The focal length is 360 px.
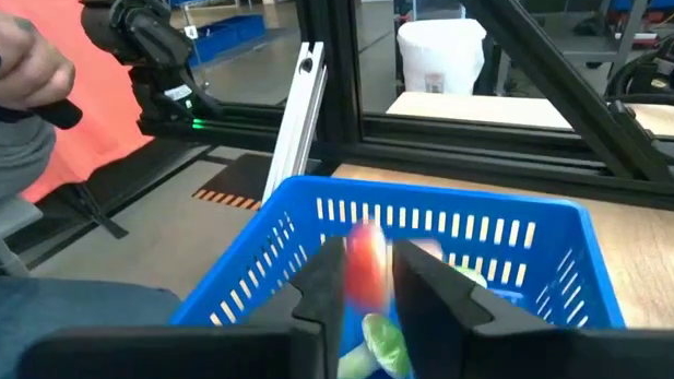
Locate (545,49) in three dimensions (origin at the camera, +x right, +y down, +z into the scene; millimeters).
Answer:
(127, -85, 214)

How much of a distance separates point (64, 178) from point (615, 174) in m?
2.06

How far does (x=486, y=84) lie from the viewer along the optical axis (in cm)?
218.8

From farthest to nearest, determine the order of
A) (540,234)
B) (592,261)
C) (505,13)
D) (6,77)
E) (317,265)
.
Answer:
1. (6,77)
2. (505,13)
3. (540,234)
4. (592,261)
5. (317,265)

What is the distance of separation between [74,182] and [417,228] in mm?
2001

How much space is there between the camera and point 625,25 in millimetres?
1763

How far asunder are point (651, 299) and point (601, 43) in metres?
2.46

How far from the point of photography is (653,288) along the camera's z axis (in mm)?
187

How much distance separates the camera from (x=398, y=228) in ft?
0.65

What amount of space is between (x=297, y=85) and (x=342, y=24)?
0.06 metres

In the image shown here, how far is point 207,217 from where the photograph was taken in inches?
69.71

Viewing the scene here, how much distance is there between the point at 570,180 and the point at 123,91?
2.13m

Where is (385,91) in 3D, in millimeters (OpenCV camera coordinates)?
(355, -725, 2610)

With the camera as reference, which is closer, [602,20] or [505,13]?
[505,13]

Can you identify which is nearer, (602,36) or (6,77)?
(6,77)

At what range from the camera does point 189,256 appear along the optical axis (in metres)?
1.55

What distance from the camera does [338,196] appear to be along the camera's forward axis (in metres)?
0.20

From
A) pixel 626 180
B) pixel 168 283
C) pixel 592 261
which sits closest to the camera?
pixel 592 261

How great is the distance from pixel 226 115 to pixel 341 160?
0.602 feet

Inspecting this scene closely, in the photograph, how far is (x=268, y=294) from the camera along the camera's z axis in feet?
0.59

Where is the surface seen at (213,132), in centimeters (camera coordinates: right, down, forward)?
(-14.0, -6.5, 40.2)

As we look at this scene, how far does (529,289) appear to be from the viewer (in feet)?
0.59

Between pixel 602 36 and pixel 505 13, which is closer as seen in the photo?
pixel 505 13
